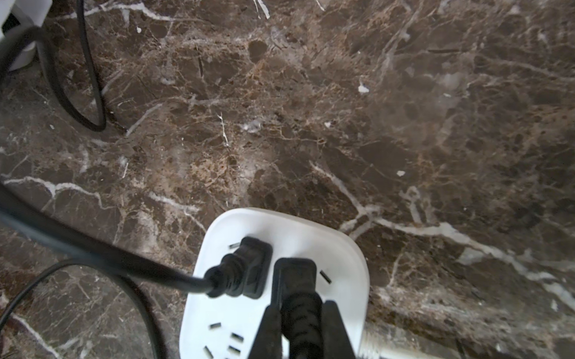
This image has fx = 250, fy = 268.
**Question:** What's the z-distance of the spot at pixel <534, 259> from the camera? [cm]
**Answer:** About 12.5 centimeters.

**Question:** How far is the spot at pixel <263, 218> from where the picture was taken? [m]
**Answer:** About 0.143 meters.

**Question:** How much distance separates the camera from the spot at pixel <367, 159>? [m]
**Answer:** About 0.158 meters.

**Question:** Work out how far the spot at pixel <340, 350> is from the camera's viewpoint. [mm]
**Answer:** About 67 millimeters.

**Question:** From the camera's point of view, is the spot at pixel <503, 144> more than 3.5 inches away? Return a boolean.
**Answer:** True

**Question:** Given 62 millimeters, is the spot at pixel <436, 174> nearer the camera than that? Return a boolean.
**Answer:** False

